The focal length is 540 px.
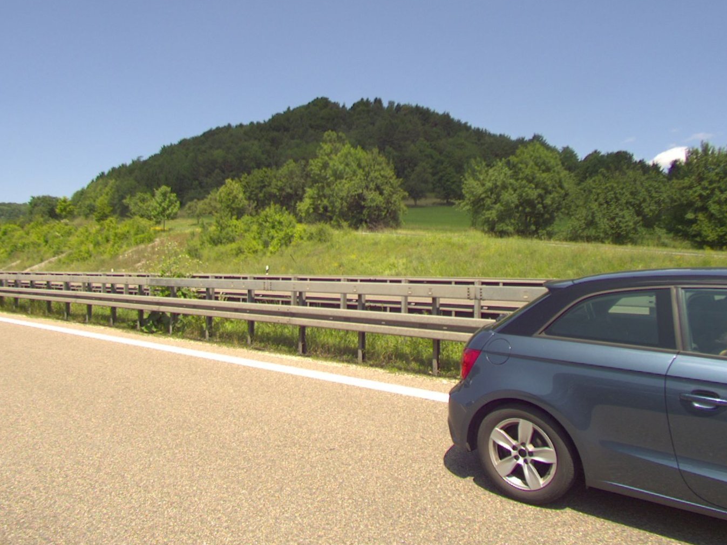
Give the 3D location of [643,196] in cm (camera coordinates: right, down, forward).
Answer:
(2697, -726, 5450)

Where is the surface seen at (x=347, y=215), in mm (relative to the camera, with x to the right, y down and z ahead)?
(-1995, -6556, 63796)

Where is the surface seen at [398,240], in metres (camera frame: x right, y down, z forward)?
(2.48, -2.27, 39.80)

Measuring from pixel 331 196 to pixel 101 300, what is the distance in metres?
54.2

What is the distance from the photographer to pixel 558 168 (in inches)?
2329

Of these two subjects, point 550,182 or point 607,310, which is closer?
point 607,310

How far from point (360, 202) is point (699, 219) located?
33743mm

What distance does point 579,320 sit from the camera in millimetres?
3292

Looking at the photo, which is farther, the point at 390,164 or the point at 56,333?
the point at 390,164

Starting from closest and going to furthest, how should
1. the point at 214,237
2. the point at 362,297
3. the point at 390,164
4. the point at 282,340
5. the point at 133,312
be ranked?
the point at 362,297, the point at 282,340, the point at 133,312, the point at 214,237, the point at 390,164

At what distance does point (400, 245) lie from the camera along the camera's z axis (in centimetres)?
3866

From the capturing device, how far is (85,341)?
9980 millimetres

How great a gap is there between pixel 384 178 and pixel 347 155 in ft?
22.4

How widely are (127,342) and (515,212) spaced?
52336mm

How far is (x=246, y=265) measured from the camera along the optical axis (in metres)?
44.7

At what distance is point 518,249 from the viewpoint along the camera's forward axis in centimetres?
3229

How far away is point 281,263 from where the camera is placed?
4246 centimetres

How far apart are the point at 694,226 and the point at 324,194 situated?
38187 millimetres

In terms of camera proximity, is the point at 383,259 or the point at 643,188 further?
the point at 643,188

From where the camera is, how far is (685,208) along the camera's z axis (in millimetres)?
54573

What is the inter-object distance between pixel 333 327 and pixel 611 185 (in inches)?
2187

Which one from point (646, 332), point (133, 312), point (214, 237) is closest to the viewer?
point (646, 332)

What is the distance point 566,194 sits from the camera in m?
63.0
